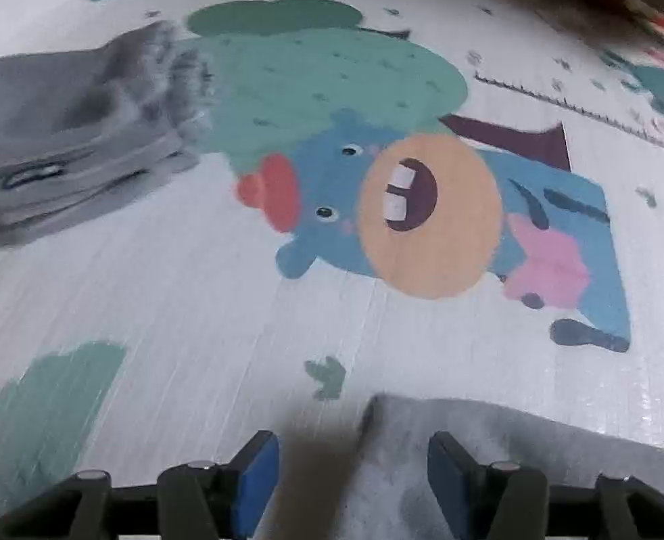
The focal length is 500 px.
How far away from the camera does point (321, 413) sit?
24.0cm

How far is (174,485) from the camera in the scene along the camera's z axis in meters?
0.09

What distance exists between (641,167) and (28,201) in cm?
51.6

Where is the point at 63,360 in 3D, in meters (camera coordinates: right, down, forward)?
(-0.150, 0.046, 0.247)

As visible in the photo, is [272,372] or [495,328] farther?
[495,328]

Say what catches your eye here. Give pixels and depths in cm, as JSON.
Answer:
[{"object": "folded grey garment", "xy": [60, 135], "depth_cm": 27.2}, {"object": "cartoon-printed play mat", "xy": [188, 310], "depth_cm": 27.4}]

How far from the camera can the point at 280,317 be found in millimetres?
276

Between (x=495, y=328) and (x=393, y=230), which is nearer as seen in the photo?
(x=495, y=328)

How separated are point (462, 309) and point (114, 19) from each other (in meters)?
0.56

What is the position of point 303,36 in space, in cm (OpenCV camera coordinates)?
(-3.3, -25.9, 51.1)

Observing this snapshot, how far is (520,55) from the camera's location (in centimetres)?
54.3

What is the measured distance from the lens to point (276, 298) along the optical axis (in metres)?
0.28

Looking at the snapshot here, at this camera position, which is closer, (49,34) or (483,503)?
(483,503)

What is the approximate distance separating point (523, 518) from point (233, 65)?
473 mm

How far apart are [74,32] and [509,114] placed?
1.716 feet

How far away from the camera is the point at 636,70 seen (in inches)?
23.41

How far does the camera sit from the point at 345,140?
1.266 feet

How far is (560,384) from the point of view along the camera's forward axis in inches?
10.20
